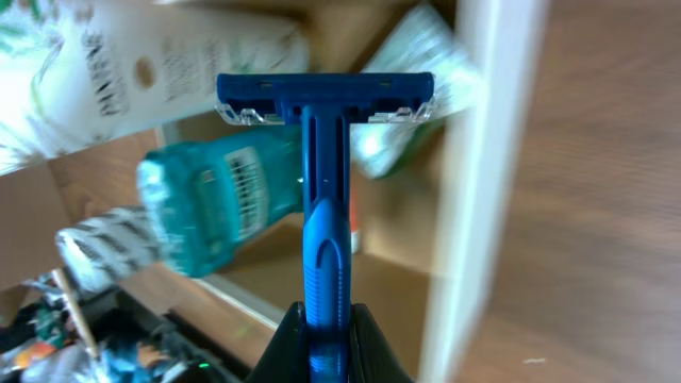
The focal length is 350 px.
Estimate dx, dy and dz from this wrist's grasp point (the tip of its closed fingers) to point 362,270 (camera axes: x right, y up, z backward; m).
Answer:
(0.019, -0.026, -0.165)

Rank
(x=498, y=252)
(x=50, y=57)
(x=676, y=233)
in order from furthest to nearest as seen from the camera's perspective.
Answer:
1. (x=498, y=252)
2. (x=676, y=233)
3. (x=50, y=57)

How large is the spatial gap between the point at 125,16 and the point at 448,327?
18.1cm

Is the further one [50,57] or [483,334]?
[483,334]

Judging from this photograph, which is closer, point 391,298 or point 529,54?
point 529,54

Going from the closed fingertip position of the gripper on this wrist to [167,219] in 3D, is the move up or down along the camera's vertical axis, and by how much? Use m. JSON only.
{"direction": "up", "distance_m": 0.020}

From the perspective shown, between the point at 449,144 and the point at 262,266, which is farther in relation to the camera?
the point at 262,266

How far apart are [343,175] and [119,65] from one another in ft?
0.384

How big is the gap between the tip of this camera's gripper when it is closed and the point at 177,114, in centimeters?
12.9

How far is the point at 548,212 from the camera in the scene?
0.193m

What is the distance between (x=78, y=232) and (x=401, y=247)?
19.8 cm

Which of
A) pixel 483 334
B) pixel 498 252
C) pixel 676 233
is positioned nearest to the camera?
pixel 676 233

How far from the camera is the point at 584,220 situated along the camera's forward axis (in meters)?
0.184

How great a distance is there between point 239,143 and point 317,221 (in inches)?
5.81

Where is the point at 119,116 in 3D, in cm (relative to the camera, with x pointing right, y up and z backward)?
(-9.3, 3.2, -14.6)

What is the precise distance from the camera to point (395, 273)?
25.6 centimetres

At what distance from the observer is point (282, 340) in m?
0.068

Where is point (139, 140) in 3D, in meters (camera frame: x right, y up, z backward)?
(-0.255, 0.064, -0.444)

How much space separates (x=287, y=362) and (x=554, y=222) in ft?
0.612

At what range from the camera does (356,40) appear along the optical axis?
0.219 m

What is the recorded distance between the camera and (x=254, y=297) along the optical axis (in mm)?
234

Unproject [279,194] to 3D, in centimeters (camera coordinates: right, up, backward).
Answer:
(-3.8, -0.3, -22.8)

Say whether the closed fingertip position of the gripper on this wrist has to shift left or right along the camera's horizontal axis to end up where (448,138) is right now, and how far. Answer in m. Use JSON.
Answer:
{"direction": "right", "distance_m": 0.068}

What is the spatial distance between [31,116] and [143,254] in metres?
0.072

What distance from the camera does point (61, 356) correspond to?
181.9 centimetres

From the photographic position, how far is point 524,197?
0.197 m

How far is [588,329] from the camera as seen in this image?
20.3 centimetres
